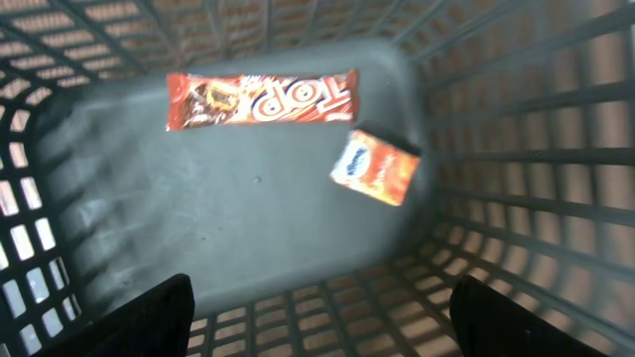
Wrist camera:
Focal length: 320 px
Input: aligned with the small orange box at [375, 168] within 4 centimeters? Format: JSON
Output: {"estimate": false}
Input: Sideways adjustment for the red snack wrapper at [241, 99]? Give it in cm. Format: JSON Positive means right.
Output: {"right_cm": -7.1}
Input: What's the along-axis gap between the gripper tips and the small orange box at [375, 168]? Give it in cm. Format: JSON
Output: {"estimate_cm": 21.2}
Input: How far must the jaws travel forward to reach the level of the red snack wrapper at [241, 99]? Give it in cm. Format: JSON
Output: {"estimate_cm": 22.4}
